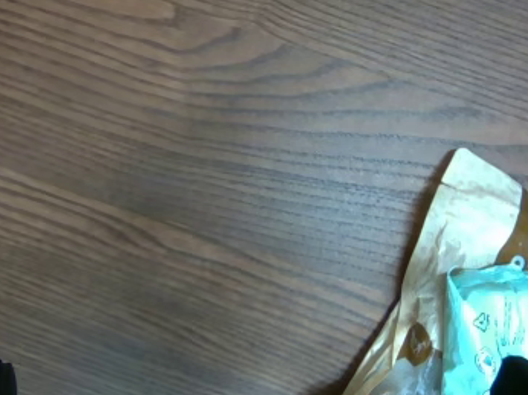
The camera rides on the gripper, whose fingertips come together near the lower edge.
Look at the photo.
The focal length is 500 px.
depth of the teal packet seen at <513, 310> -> roughly 23.7 centimetres
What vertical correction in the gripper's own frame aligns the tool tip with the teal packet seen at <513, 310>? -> down 7.7 centimetres
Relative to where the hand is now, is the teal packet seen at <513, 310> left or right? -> right
